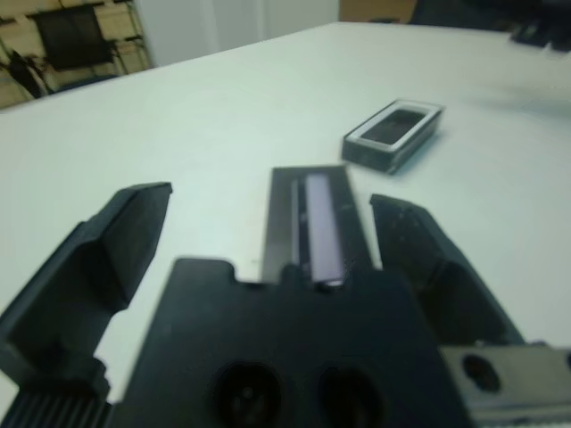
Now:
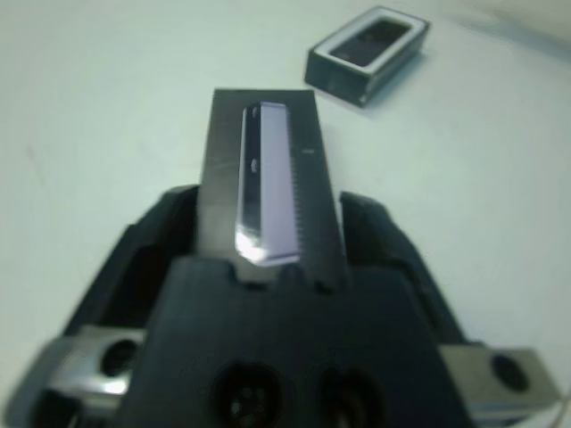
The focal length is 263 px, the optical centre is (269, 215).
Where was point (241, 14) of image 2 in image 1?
[287, 115]
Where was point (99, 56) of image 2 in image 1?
[184, 148]
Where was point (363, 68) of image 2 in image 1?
[390, 145]
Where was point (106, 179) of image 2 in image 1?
[191, 233]
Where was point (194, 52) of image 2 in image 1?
[253, 142]
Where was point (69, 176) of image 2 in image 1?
[163, 230]
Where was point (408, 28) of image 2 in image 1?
[425, 113]
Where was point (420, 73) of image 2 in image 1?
[441, 147]
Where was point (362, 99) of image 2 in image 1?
[391, 168]
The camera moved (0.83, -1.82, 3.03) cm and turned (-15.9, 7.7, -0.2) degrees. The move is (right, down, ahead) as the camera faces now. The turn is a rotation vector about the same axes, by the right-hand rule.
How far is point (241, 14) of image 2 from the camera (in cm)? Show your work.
Match in image 1: (287, 115)
Lens distortion: small
With the camera's turn undone = (287, 115) rotated by (15.9, -7.7, 0.2) degrees = (252, 19)
Parallax in x = 252 - 241 = 11 px
Pixels from centre = 252 - 269 = -17 px
Depth = (focal length · move right - pixels from centre · move ahead) / parallax = (263 · 0.83 - (-17) · 3.03) / 11 = (218.29 - (-51.51)) / 11 = 269.8 / 11 = 24.5 cm
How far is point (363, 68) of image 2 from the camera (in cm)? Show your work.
Match in image 1: (390, 145)
Lens distortion: small
With the camera's turn undone = (390, 145) rotated by (15.9, -7.7, 0.2) degrees = (361, 65)
Parallax in y = 65 - 68 = -3 px, too small to triangulate
Estimated depth ≈ 16.1 cm
